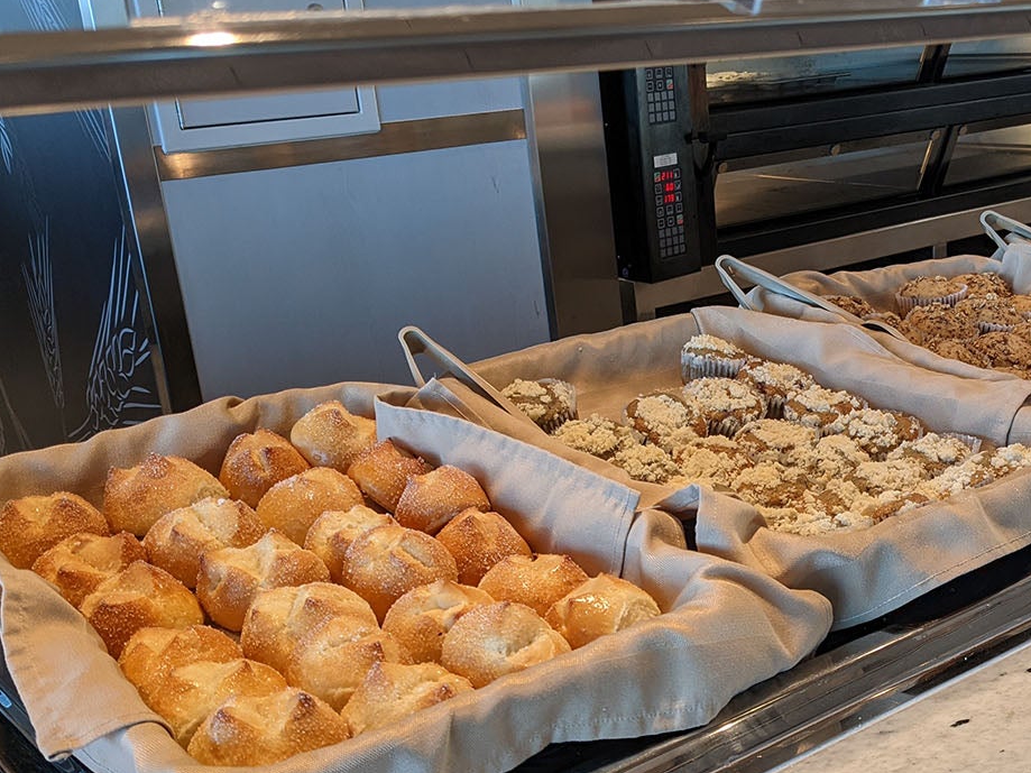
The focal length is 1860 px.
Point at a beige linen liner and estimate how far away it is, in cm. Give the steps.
Position in the image: (373, 766)
Edge pixels: (42, 730), (810, 594)
Size in the image = sqrt((810 - 42)^2 + (730 - 594)^2) = 780 px
Real size ≈ 41.6 cm
Distance from the camera = focal length * real size / size in the image = 1860 * 41.6 / 780 = 99.2 cm
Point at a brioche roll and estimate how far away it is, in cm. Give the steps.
Position in the image: (266, 730)
Edge pixels: (187, 746), (340, 717)
Size in the image = sqrt((340 - 187)^2 + (746 - 717)^2) = 156 px
Real size ≈ 8.0 cm
Distance from the camera = focal length * real size / size in the image = 1860 * 8.0 / 156 = 95.4 cm
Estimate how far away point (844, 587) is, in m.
1.123
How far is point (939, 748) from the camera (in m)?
1.051
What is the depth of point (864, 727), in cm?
107.0
